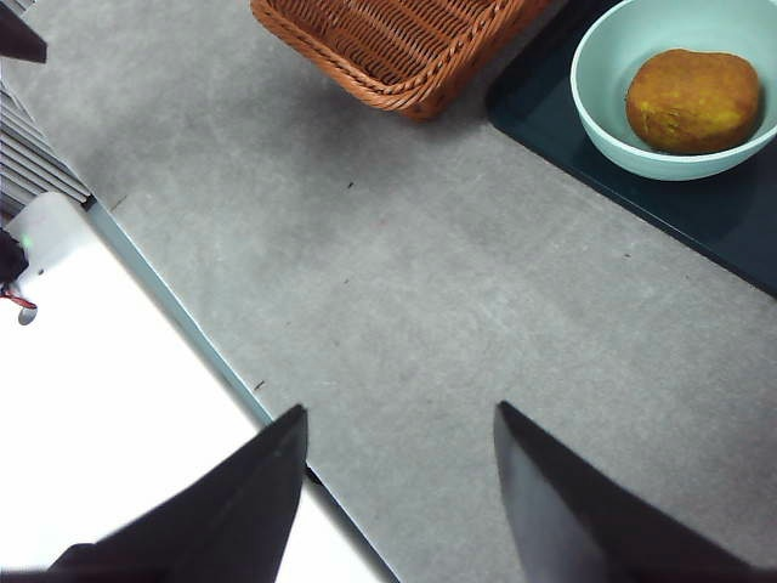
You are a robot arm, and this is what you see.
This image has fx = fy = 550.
> To get to the bowl at 637,29 in this view, which way must the wicker basket at 403,55 slide, left or right?
right
> Is the dark tray at 721,215 situated to the left of the gripper? (Y/N)
N
> To get to the dark tray at 721,215, does the wicker basket at 403,55 need to travel up or down in the frame?
down
> Image question: is the dark tray at 721,215 up or down from the bowl at 637,29?
down
